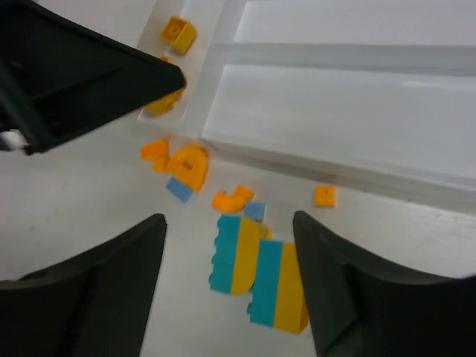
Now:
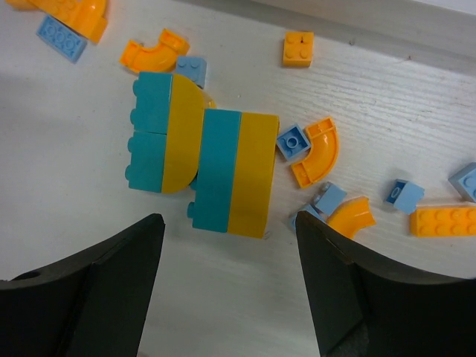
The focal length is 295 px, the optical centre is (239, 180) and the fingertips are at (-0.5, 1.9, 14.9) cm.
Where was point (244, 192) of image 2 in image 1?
[285, 298]
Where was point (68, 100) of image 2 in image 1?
[179, 227]
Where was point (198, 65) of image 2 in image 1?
[259, 207]
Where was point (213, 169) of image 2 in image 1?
[264, 280]
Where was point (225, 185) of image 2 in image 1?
[272, 291]
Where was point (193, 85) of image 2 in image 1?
[252, 223]
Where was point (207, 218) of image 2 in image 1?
[260, 315]
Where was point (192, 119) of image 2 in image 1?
[251, 246]
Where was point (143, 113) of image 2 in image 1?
[221, 240]
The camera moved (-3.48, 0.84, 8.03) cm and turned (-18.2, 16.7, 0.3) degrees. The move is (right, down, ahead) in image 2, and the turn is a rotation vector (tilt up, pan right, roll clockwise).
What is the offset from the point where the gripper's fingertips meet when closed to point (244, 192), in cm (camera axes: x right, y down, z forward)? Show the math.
Same point in image 1: (285, 298)
Lens distortion: small
Corrected for the turn = (285, 298) rotated by (18.2, -16.7, -0.3) degrees = (198, 198)
Shift in x = 198 − 244 = -46 px
Pixels from centre = 198 − 239 = -41 px
Depth = (focal length × move right − pixels from centre × move ahead) / shift = (295 × (-3.48) − (-41) × 8.03) / (-46) = (-1026.6 − (-329.23)) / (-46) = -697.37 / (-46) = 15.2 cm
Right of the camera = (x − centre x) × depth / focal length = (244 − 239) × 15.2 / 295 = 0.3 cm
Down from the camera = (y − centre y) × depth / focal length = (192 − 180) × 15.2 / 295 = 0.6 cm
Offset = (right, down, depth) − fingertips = (0.3, 0.6, 15.2) − (-0.5, 1.9, 14.9) = (0.8, -1.3, 0.3) cm
If I closed now, would that point be between the fingertips? maybe
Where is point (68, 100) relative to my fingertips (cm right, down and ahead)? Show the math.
Same point in image 1: (179, 227)
Lens distortion: small
Corrected for the turn = (179, 227) rotated by (18.2, -16.7, -0.3) degrees = (80, 132)
Shift in y = 132 − 100 = 32 px
Pixels from centre = 132 − 180 = -48 px
Depth = (focal length × move down − pixels from centre × move ahead) / shift = (295 × 0.84 − (-48) × 8.03) / 32 = (247.8 − (-385.44)) / 32 = 633.24 / 32 = 19.8 cm
Right of the camera = (x − centre x) × depth / focal length = (68 − 239) × 19.8 / 295 = -11.5 cm
Down from the camera = (y − centre y) × depth / focal length = (100 − 180) × 19.8 / 295 = -5.4 cm
Offset = (right, down, depth) − fingertips = (-11.5, -5.4, 19.8) − (-0.5, 1.9, 14.9) = (-11.0, -7.3, 4.9) cm
If I closed now, would that point be between the fingertips? no
